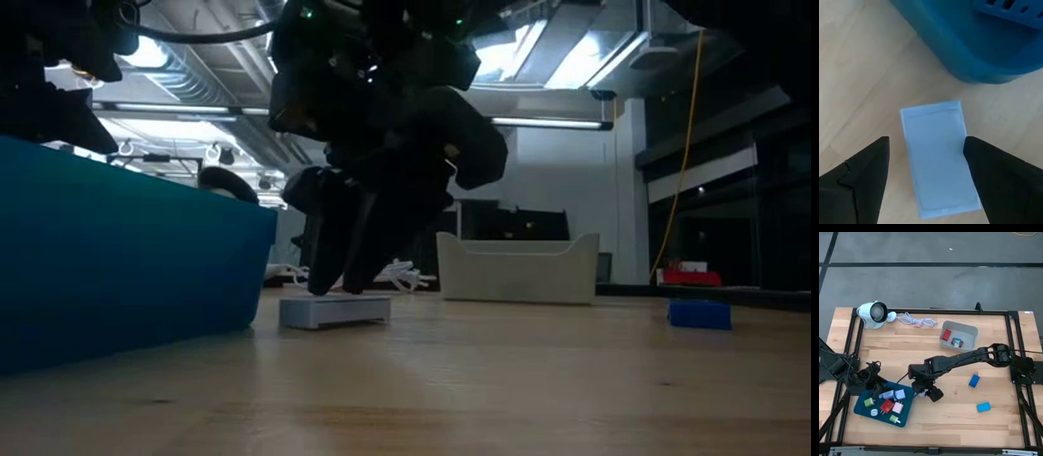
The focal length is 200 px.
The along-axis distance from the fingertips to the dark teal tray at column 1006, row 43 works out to 3.7 cm.
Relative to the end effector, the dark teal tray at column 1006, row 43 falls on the right.
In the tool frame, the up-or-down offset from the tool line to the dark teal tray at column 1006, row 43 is 5.1 cm up.
